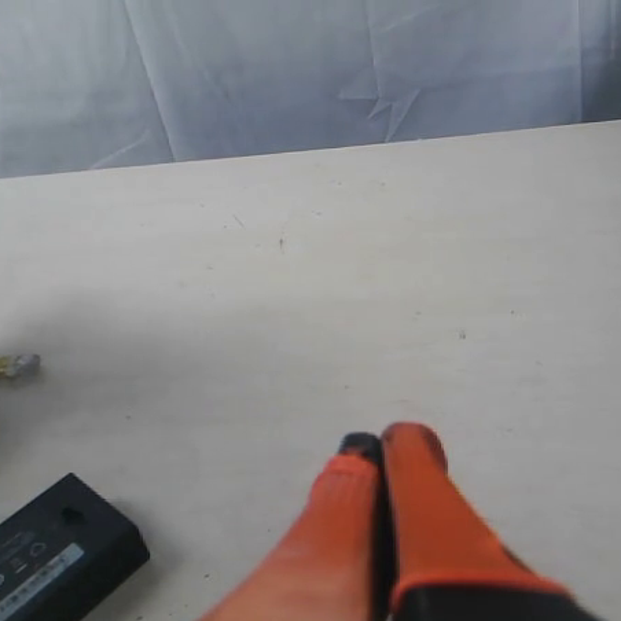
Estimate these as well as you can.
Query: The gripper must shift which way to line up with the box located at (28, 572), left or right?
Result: left
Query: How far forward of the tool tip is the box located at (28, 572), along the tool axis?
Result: 4.9 in
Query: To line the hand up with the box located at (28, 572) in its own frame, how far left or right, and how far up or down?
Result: left: 5.6 in, down: 5.1 in
